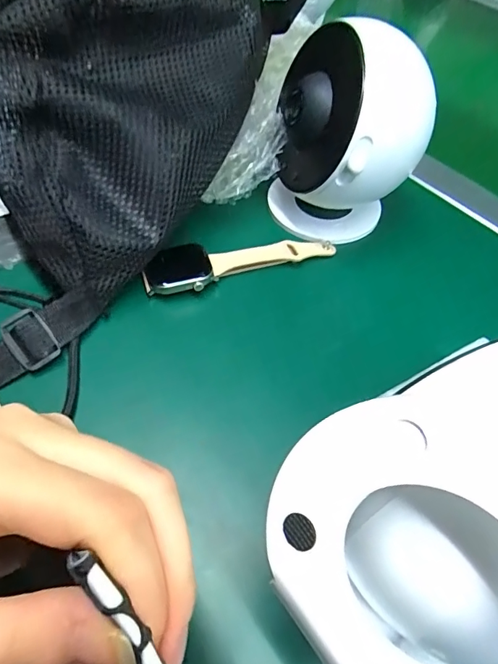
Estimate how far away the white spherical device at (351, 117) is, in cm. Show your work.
Opposite edges: (351, 17), (351, 242)
Physical size ~ 14.6 cm
Size in pixels = 242 - 17 = 225 px
Focal length ~ 450 px
Distance = focal length * physical size / size in pixels = 450 * 14.6 / 225 = 29.2 cm
